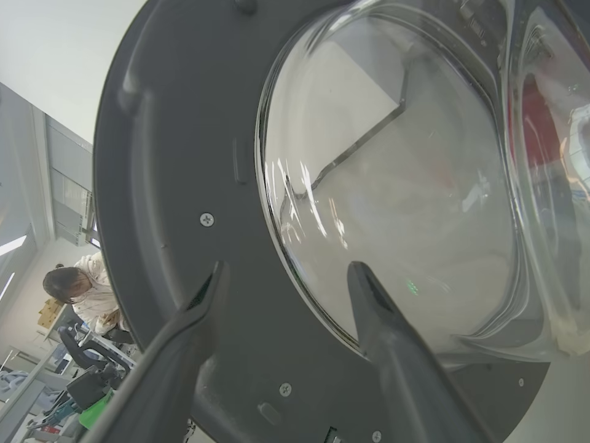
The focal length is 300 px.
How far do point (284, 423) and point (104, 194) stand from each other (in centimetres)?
14.9

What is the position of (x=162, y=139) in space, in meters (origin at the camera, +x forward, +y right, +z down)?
(0.152, -0.069, -0.042)

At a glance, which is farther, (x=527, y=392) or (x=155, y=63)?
(x=527, y=392)

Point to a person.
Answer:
(82,296)

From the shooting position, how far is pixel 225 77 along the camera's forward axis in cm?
17.0

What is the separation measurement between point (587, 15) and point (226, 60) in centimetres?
32.9

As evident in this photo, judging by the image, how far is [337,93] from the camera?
0.652 feet

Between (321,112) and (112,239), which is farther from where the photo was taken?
(321,112)

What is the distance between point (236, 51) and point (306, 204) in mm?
99

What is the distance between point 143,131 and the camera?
5.91 inches

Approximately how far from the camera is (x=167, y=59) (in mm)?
158

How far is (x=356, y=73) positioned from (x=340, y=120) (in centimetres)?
3.8

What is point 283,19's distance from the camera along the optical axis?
0.188m

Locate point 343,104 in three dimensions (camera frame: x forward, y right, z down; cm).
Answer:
(19.9, 3.2, -7.6)

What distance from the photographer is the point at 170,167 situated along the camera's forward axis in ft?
0.498

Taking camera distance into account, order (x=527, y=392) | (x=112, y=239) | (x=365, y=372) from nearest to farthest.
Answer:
(x=112, y=239) < (x=365, y=372) < (x=527, y=392)

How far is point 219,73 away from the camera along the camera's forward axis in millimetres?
168

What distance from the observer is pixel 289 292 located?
0.169 metres
